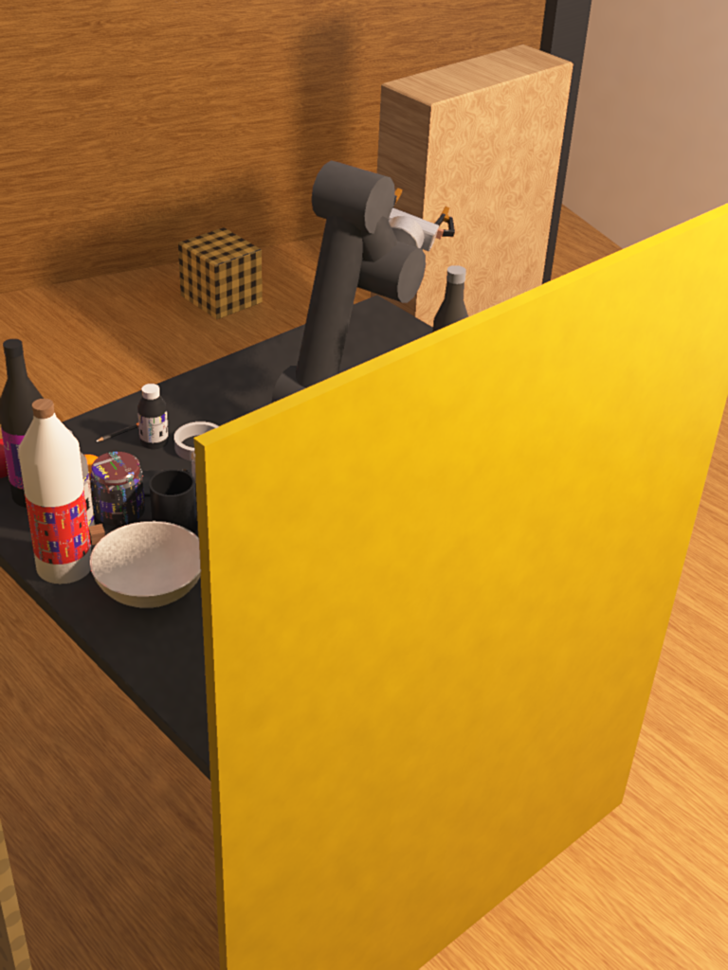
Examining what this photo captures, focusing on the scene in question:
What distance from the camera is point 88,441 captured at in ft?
7.53

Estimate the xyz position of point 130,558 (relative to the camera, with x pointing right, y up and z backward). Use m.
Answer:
(-0.374, -0.118, -2.022)

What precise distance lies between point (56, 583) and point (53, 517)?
0.13 m

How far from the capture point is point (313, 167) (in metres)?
4.81

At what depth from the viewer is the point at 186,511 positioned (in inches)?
80.93

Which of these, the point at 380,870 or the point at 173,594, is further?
the point at 380,870

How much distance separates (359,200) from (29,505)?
0.71 metres

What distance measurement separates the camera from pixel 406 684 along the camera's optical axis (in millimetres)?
1897

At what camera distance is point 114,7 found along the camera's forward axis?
414.3 cm

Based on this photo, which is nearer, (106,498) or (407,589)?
(407,589)

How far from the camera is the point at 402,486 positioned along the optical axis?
1635 mm

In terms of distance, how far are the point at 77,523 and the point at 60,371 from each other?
2.32 meters

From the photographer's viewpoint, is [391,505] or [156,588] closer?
[391,505]

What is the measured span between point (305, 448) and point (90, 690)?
177.0 centimetres

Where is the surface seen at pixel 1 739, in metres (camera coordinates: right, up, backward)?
(-0.835, -0.586, -2.909)

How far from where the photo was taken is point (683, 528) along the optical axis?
232.3 cm

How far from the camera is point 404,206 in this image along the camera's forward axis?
2865 mm
